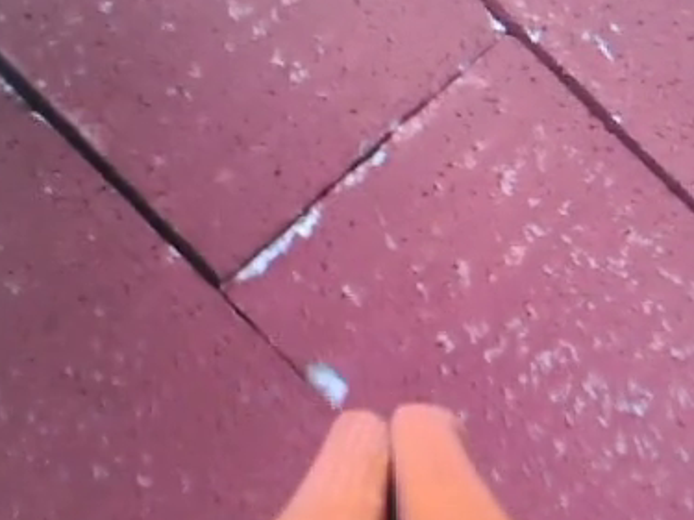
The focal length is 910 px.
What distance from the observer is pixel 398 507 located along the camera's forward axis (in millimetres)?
93

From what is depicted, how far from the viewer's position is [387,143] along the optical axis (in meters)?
0.26

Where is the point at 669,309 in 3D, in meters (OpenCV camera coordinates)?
(0.092, 0.014, 0.258)

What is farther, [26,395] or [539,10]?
[539,10]

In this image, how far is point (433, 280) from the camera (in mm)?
253

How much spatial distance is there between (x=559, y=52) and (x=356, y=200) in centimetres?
8.0

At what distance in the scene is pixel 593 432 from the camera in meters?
0.25

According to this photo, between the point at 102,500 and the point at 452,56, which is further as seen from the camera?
the point at 452,56

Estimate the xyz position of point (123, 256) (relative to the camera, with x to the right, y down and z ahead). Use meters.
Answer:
(-0.058, -0.001, 0.241)

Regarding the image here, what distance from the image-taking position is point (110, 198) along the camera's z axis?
0.24 m

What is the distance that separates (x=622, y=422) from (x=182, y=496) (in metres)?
0.12

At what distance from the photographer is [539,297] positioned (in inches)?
10.04

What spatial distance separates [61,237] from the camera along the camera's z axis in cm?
24.0

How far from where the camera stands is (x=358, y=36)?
0.27 metres

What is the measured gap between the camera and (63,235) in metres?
0.24

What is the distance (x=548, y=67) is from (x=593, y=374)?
0.09 m

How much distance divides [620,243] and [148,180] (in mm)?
134

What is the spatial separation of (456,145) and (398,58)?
1.21 inches

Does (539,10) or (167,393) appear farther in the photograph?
(539,10)

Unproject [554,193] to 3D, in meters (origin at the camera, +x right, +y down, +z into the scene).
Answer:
(0.061, -0.019, 0.263)

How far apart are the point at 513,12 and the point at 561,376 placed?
0.11m
